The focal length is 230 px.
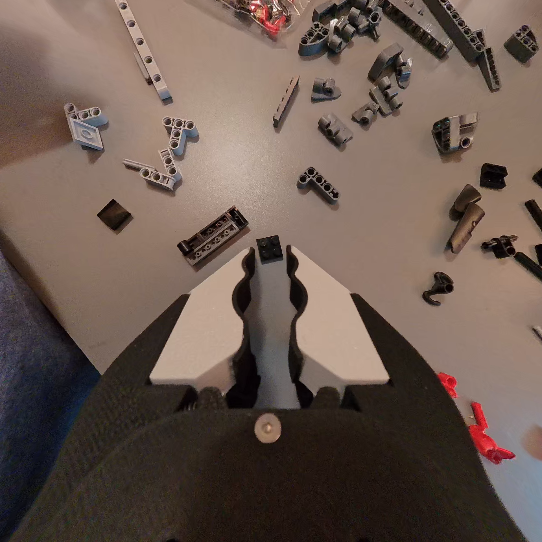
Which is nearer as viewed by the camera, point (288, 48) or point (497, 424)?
point (497, 424)

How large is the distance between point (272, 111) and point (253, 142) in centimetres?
2.9

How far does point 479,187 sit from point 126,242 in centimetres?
26.2

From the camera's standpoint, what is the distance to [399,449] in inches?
1.83

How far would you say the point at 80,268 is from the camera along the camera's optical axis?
156 mm

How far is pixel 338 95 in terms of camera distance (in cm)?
17.5

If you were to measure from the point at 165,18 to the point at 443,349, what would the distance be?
0.324m

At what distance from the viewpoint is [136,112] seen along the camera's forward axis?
0.170m

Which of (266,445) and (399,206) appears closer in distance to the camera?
(266,445)

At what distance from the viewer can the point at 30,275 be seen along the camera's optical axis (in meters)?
0.154

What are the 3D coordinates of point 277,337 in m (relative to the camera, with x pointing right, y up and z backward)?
(0.005, -0.046, -0.155)

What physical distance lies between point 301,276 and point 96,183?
0.538 feet

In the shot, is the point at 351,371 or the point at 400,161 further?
the point at 400,161

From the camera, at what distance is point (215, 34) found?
0.586 ft

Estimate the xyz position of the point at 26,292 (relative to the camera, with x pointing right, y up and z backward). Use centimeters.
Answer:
(-15.8, -1.4, -14.7)

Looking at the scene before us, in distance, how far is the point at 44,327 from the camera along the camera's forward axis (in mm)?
147

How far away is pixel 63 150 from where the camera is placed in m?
0.165
